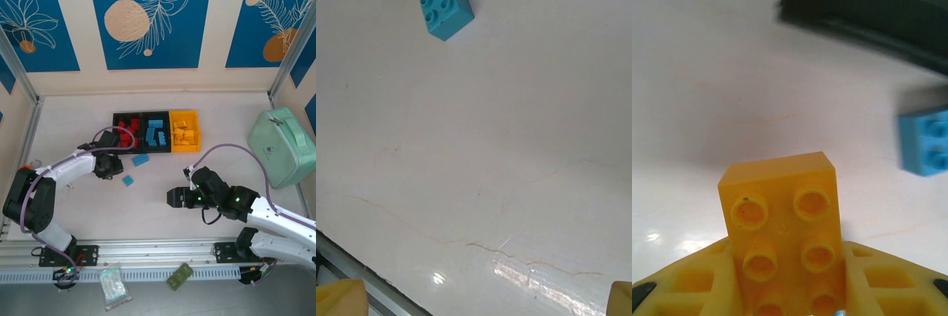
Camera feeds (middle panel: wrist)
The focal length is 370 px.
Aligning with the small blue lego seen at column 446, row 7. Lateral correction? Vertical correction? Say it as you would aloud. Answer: Left by twenty-nine millimetres / up by fifty-eight millimetres.
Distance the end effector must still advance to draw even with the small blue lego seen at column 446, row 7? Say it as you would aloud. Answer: Two hundred fifteen millimetres.
